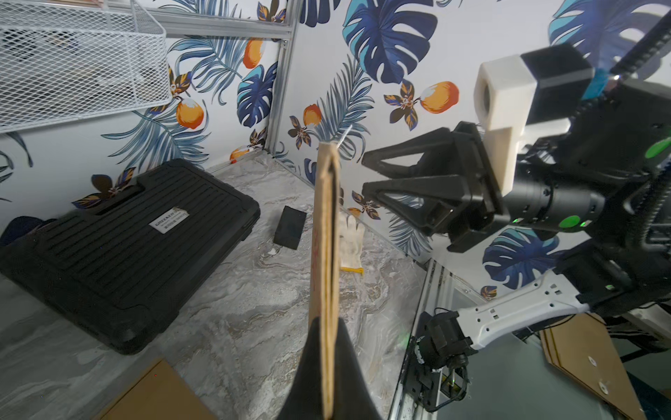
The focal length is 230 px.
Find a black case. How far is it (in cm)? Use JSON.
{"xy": [119, 247], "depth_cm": 43.2}
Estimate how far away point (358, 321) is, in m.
0.572
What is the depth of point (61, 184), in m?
0.468
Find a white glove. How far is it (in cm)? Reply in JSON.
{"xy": [350, 236], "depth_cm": 75.1}
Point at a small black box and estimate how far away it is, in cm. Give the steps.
Pixel: (289, 227)
Endpoints: (284, 246), (296, 209)
Size in pixels = √((296 - 284)² + (246 - 209)²) = 39 px
Real size ≈ 11.2 cm
Distance from the camera = focal length · real size / size in pixels = 230 · 11.2 / 39 = 66.1 cm
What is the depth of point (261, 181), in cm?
80.4
